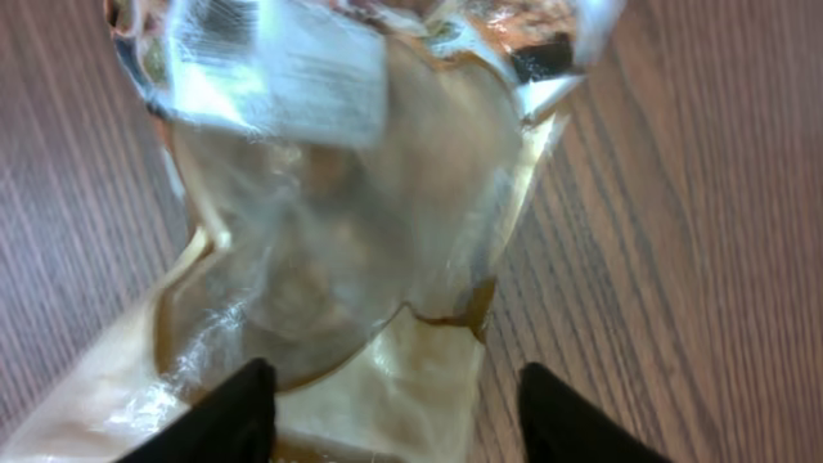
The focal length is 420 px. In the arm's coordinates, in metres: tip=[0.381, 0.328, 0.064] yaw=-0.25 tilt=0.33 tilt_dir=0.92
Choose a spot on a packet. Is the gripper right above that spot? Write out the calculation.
Packet: pixel (329, 219)
Spot straight below the gripper: (386, 304)
Error right in the image ~ -0.020 m
Error up in the image ~ 0.032 m
Image right, in the arm's axes = (cos(yaw), sin(yaw)) = (cos(-0.25), sin(-0.25)) = (0.969, -0.247)
Image up, in the arm's axes = (-sin(yaw), cos(yaw)) = (0.247, 0.969)
Move = error right * image right + error up * image up = -0.020 * (0.969, -0.247) + 0.032 * (0.247, 0.969) = (-0.011, 0.036) m
Goal = tip + move = (0.381, 0.328) + (-0.011, 0.036) = (0.370, 0.364) m
Distance to move = sqrt((-0.011)**2 + 0.036**2) = 0.038 m
Lined up (within 0.02 m)? 0.038 >= 0.02, so no
